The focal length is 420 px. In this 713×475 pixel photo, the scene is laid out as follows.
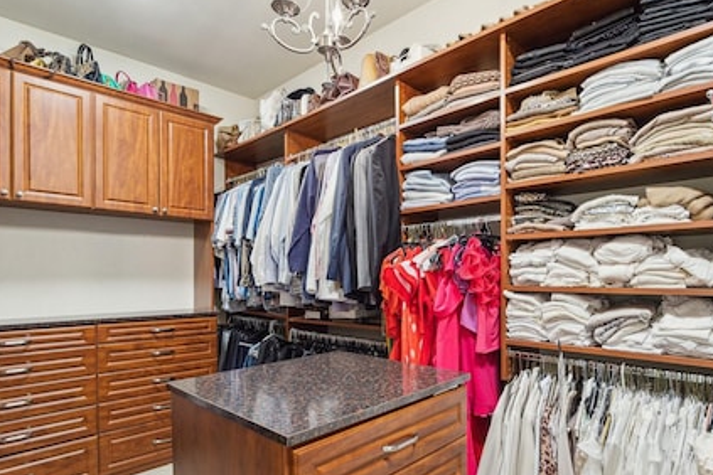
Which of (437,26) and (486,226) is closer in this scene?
(486,226)

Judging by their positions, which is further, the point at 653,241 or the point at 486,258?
the point at 486,258

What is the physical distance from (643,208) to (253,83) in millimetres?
3265

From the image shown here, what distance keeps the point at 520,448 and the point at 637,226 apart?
0.92 meters

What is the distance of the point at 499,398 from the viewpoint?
5.51ft

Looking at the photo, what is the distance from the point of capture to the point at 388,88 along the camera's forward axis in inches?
94.2

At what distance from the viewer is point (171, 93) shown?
133 inches

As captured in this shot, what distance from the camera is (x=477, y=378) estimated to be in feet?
5.85

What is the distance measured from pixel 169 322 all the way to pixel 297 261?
3.59 ft

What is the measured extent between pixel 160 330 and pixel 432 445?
227cm

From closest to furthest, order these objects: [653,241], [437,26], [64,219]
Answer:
[653,241] < [437,26] < [64,219]

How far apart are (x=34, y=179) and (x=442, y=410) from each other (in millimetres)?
2737

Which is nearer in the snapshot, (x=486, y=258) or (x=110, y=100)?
(x=486, y=258)

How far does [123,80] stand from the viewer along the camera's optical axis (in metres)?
3.19

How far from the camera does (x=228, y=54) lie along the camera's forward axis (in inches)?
131

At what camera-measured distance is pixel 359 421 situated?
1.05 m

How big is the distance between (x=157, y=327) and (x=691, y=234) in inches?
119

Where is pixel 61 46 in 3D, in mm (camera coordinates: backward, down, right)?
(-3242, -1286, -1984)

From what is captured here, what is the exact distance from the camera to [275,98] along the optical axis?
3255 millimetres

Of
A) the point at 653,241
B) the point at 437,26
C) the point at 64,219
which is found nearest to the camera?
the point at 653,241

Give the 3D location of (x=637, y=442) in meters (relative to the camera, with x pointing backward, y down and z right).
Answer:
(-1.25, 0.68, 0.93)

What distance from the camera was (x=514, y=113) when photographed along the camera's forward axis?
5.98ft

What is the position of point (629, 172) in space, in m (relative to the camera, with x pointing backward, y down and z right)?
(-1.47, -0.24, 1.01)
